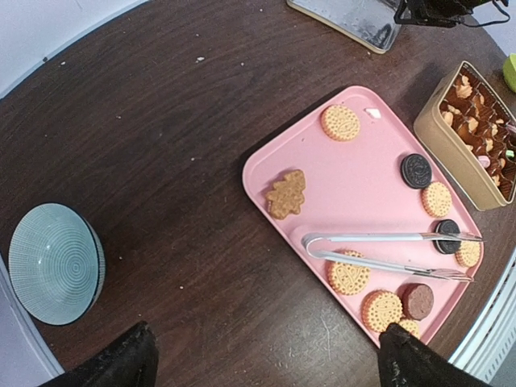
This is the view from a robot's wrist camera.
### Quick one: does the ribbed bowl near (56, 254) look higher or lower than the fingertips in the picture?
higher

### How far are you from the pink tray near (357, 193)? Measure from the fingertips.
23.8cm

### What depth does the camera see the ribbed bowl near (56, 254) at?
22.0cm

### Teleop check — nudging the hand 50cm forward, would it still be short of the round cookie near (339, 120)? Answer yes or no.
no

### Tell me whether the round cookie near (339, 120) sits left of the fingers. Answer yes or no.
no

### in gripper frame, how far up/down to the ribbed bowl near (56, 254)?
down: 5.3cm

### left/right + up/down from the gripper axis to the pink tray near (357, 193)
right: 10.2cm, down: 2.7cm

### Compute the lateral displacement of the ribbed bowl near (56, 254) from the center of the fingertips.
left: 21.7cm

